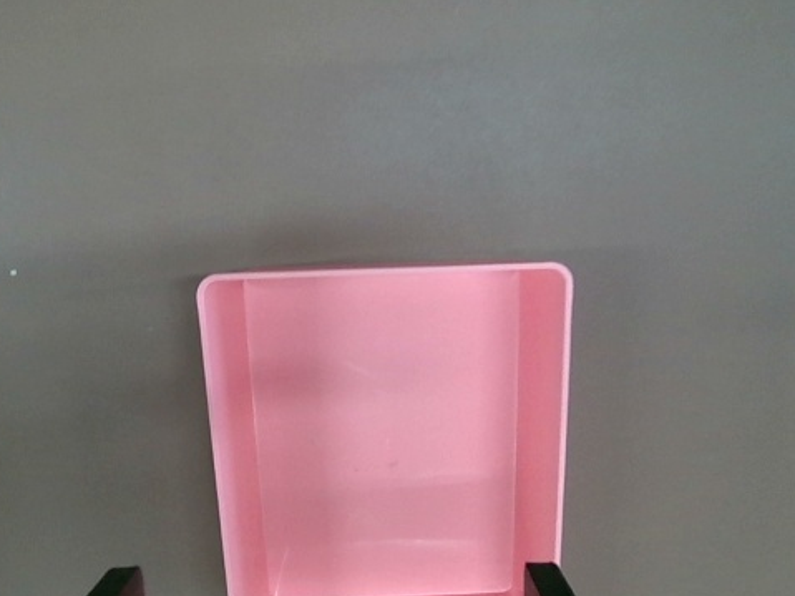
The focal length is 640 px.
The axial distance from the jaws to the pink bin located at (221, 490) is 27.6 cm.
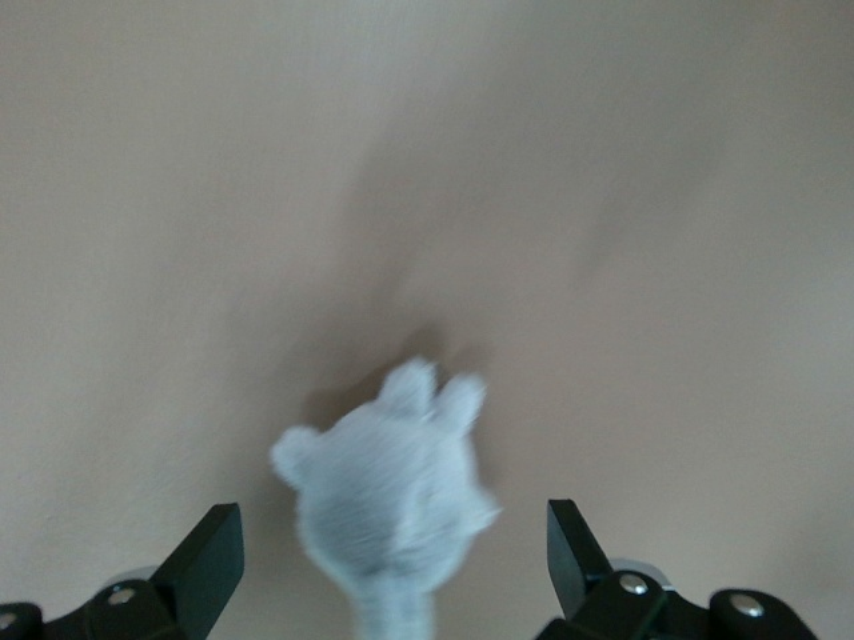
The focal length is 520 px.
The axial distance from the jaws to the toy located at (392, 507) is 3.7 cm.
